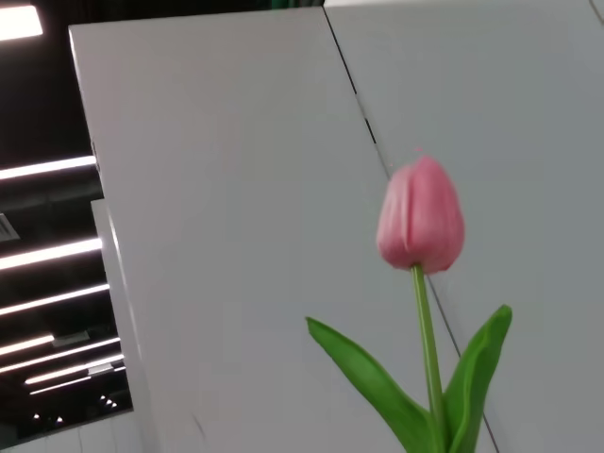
Query: How far away does the point at (265, 173) sit from the point where this was shot, in cm? Don't use digits.
Result: Seventy-nine centimetres
Query: From the camera, how far is the point at (23, 241), in cm? Don't use digits.
Result: Three hundred forty-five centimetres
Query: How much distance separates the camera from the point at (542, 313), in cm? Don't use digits.
Result: Seventy-four centimetres
Query: How far from the camera would you say the point at (18, 173) is, in cm? Don't use digits.
Result: Three hundred thirteen centimetres
Query: Please tell me the depth of the point at (99, 361) as seen from the camera. Measure in cm. Don't use digits.
Result: Four hundred fifteen centimetres
Query: Is the camera more than 200 centimetres away from the point at (226, 308)?
Result: No
